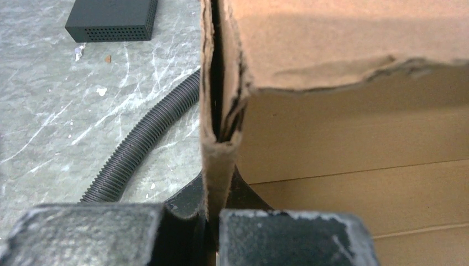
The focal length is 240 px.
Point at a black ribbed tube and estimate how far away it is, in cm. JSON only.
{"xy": [104, 191], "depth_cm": 20.8}
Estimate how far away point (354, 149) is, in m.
0.191
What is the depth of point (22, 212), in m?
0.217
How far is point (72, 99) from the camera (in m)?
0.273
